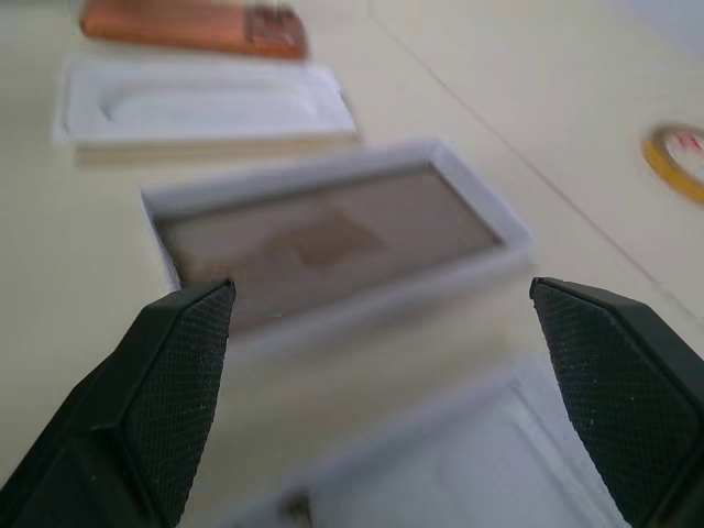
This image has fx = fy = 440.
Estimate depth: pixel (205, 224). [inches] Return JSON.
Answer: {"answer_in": 8.1}
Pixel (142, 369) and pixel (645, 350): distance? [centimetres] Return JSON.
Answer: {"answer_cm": 7.5}
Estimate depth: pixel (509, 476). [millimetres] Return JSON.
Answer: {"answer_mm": 159}
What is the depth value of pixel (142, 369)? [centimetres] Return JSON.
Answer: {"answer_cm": 6.1}
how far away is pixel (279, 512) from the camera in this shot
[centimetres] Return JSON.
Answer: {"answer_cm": 13.0}
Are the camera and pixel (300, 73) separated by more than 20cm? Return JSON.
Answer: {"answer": true}
